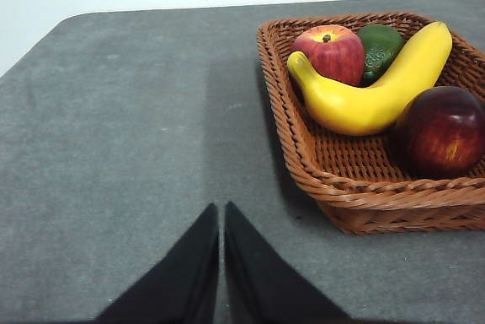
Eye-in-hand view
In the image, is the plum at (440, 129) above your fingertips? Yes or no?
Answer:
yes
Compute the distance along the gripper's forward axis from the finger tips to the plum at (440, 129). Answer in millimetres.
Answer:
129
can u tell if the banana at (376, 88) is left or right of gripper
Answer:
right
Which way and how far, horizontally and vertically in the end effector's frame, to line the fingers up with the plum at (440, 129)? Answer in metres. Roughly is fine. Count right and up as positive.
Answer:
(0.14, -0.02)
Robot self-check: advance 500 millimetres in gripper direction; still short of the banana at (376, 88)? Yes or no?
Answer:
no
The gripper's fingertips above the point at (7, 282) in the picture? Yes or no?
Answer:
yes
